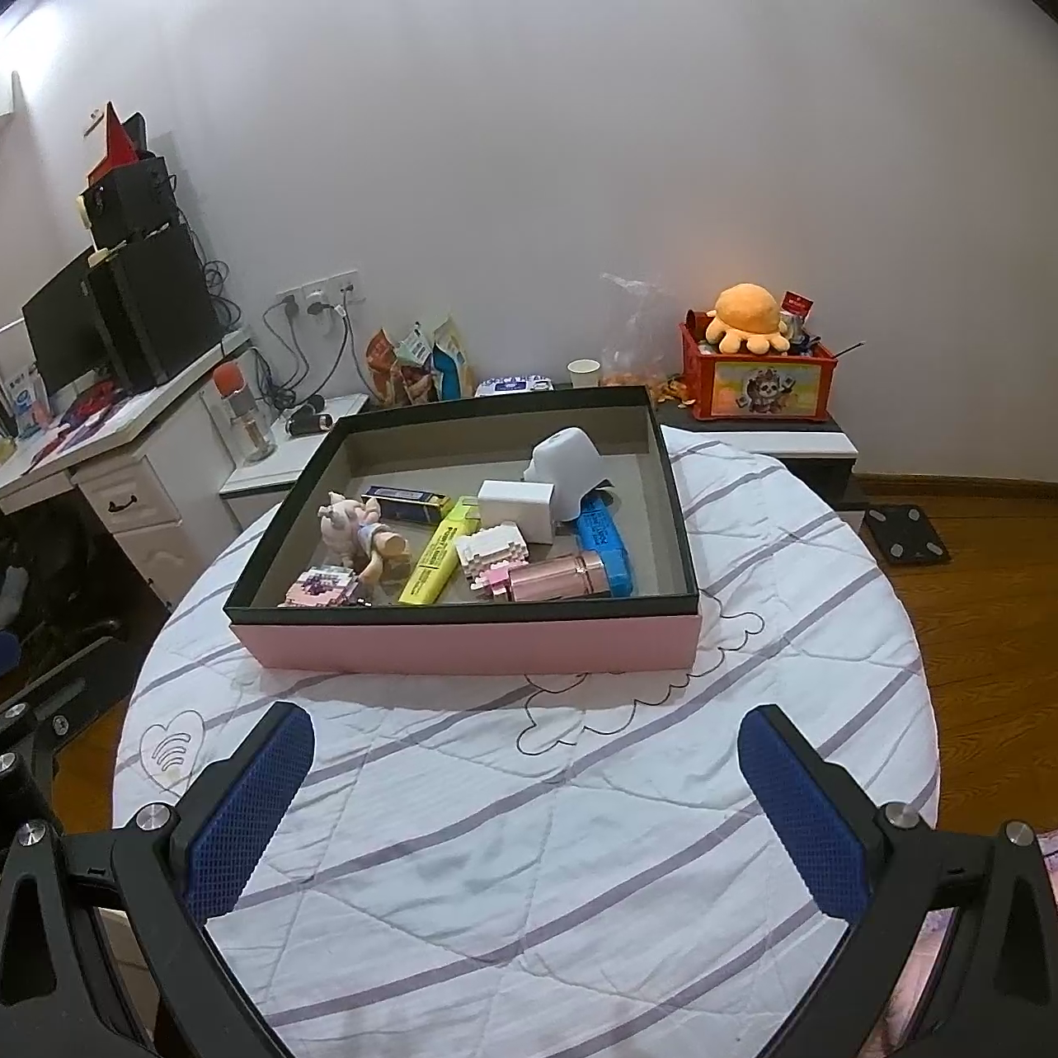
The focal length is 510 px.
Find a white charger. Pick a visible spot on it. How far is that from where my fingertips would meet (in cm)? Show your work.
Where the fingertips would meet: at (527, 706), depth ≈ 12.9 cm
White charger: at (520, 505), depth ≈ 33.5 cm
Forward = object depth - fingertip depth = 33.5 - 12.9 = 20.6 cm
Right of the fingertips ≈ -0.3 cm
Down from the fingertips ≈ -7.7 cm
Straight-line distance = √(forward² + right² + down²) = √(20.6² + (-0.3)² + (-7.7)²) = 22.0 cm
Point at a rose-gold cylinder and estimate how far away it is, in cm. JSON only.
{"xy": [557, 577], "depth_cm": 27.3}
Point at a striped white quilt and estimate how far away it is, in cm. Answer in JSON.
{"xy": [532, 823], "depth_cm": 22.4}
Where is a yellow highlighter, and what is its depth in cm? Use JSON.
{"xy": [441, 552], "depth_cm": 34.8}
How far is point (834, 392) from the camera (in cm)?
115.4
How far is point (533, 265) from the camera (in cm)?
103.5
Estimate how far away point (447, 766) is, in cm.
25.3
